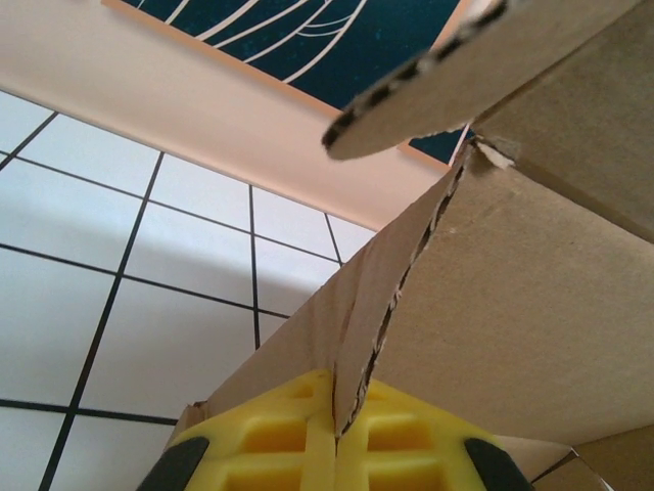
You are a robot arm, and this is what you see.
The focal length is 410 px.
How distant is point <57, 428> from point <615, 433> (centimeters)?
33.9 cm
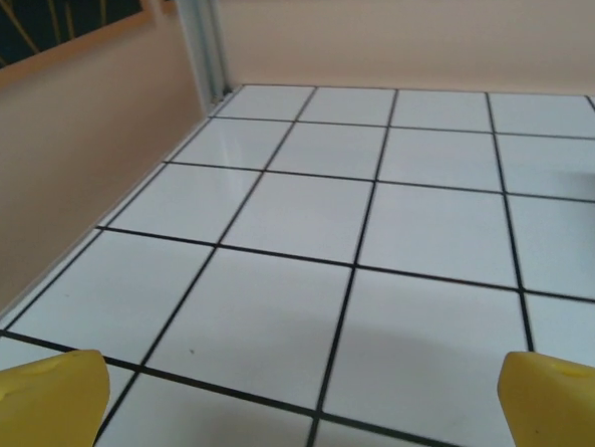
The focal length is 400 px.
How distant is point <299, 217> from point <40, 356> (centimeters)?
18.6 cm
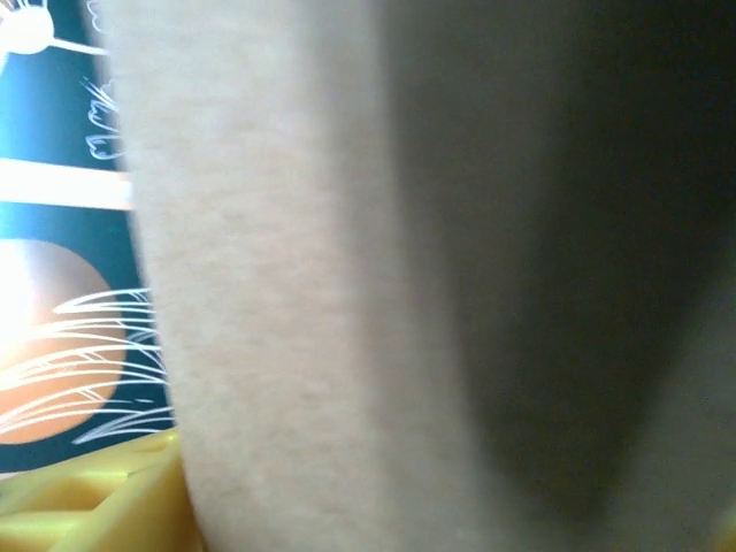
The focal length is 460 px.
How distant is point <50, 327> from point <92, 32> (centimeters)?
33.1 cm
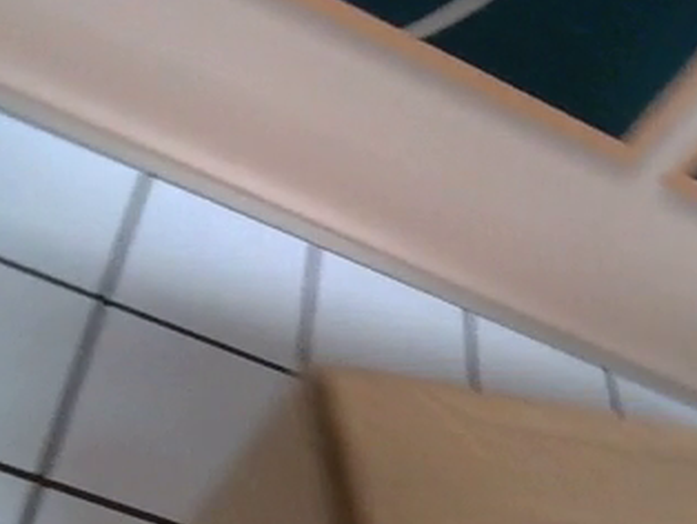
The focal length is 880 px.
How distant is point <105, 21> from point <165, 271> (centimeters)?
13.7 cm
